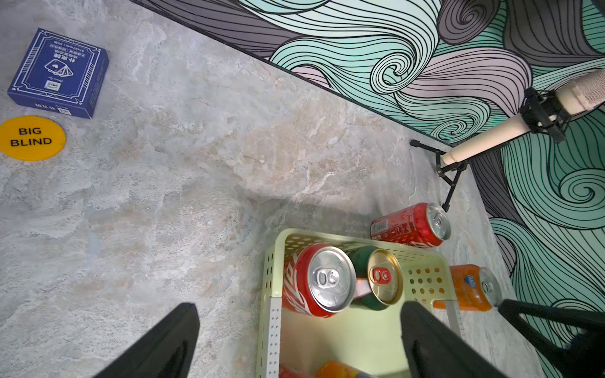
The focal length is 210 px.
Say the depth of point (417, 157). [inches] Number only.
23
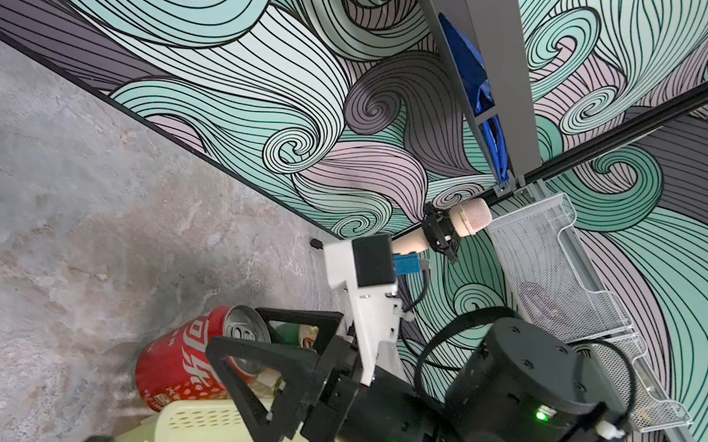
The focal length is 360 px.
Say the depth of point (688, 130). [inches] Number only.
33
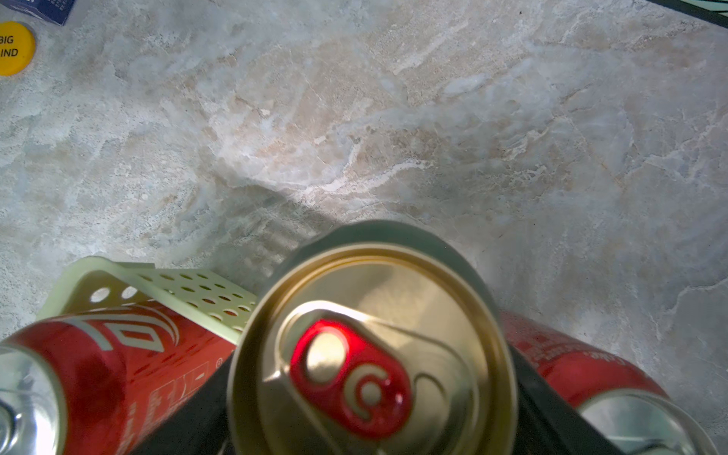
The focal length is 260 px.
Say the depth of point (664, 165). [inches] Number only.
9
